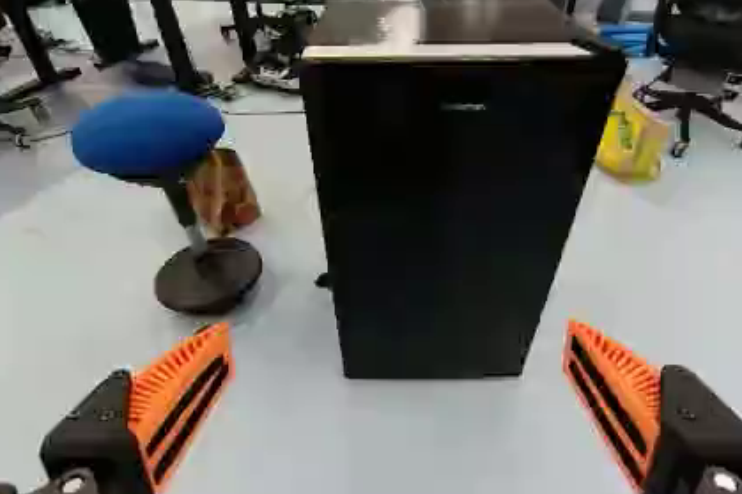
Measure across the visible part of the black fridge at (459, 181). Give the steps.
Real size ≈ 44.9 cm
Endpoints: (316, 181), (587, 181)
Size in the image = 587 − 316 = 271 px
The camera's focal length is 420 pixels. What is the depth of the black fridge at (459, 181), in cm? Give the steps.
Distance = focal length × real size ÷ size in the image = 420 × 44.9 ÷ 271 = 69.6 cm
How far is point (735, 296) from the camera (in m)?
1.28
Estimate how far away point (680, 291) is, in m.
1.30
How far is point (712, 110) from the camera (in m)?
1.99
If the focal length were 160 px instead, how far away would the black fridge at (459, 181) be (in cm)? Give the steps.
Distance = focal length × real size ÷ size in the image = 160 × 44.9 ÷ 271 = 26.5 cm
